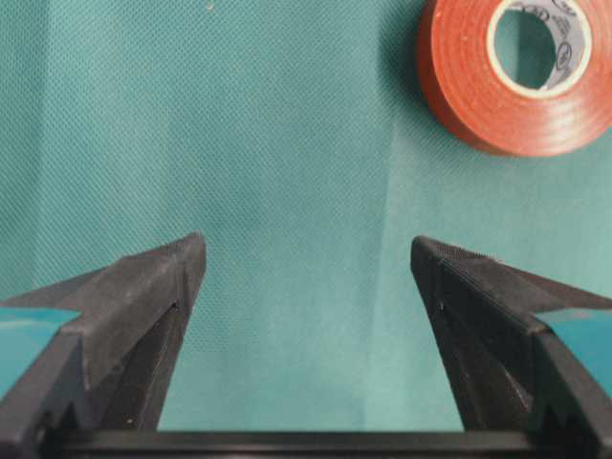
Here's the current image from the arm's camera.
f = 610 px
Need depth of the spot at <587, 71> from the camera. -> Roughly 20.1 centimeters.
What's the camera's distance to the spot at <90, 76>? -> The spot at <90, 76> sits about 20.0 centimeters away.
What's the camera's distance to the spot at <269, 51>? -> Estimated at 20.7 centimeters.
Give the 3D distance separating the spot at <587, 71> and the spot at <113, 178>. -> Around 16.2 centimeters.
Where along the depth axis is the spot at <468, 132>, counting from the camera? -> Around 20.2 centimeters.
Let me know the depth of the spot at <34, 249>. -> Somewhere near 20.0 centimeters.
For this image, is the spot at <113, 178> less than 40 centimeters away from the camera? -> Yes.
